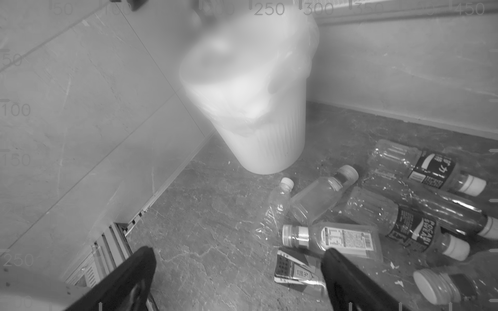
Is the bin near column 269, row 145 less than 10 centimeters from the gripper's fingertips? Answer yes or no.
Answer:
No.
